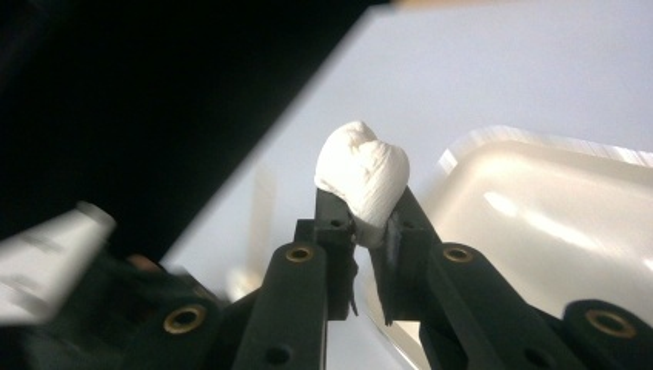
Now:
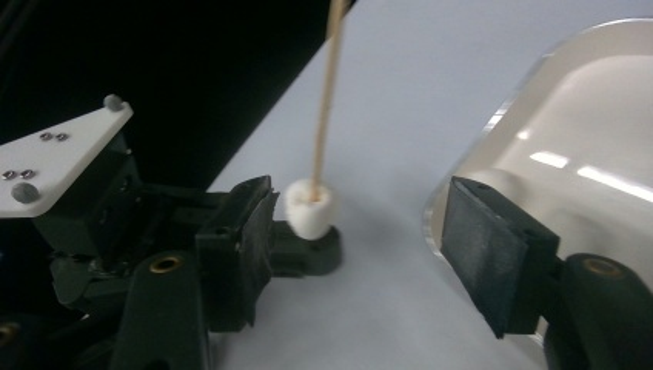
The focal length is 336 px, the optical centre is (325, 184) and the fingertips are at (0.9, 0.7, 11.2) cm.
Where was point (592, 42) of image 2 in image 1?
[482, 152]
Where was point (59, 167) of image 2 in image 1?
[58, 277]
